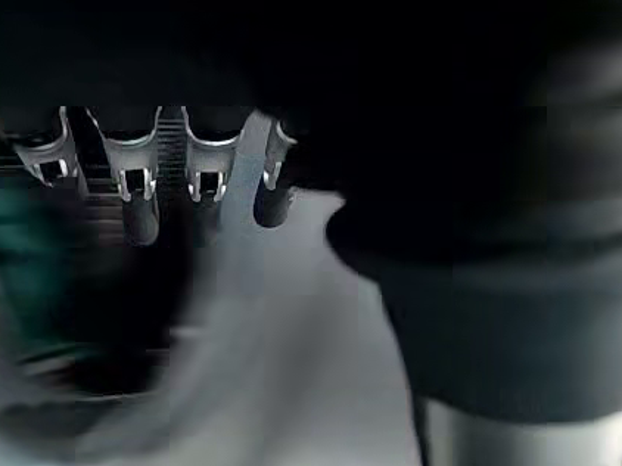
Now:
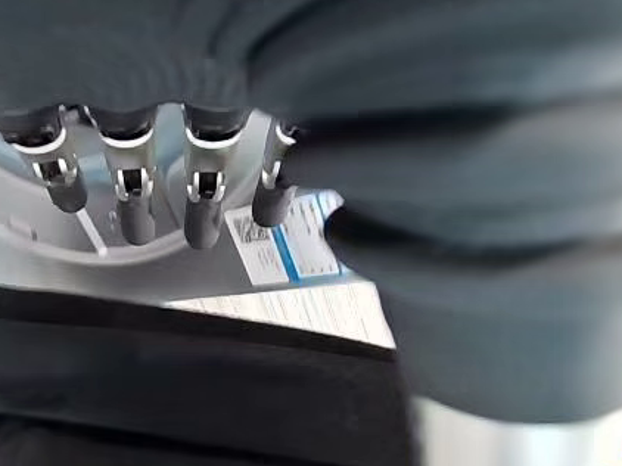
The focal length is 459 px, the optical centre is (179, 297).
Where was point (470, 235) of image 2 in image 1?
on the gripper
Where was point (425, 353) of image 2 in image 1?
on the gripper
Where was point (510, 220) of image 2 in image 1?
on the gripper
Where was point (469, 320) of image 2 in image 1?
on the gripper
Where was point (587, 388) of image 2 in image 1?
on the gripper
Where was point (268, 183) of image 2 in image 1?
on the gripper
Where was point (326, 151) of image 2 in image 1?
on the gripper
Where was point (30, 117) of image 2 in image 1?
on the gripper
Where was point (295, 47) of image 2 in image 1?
on the gripper
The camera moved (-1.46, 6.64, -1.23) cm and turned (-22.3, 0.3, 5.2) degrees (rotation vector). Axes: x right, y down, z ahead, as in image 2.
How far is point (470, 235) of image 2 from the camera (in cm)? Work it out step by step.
Same point in image 1: it moves with the camera, so can't triangulate
Depth by eye ≈ 6.0 cm
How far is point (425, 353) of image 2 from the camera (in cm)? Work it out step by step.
Same point in image 1: it moves with the camera, so can't triangulate
Depth by eye ≈ 7.9 cm
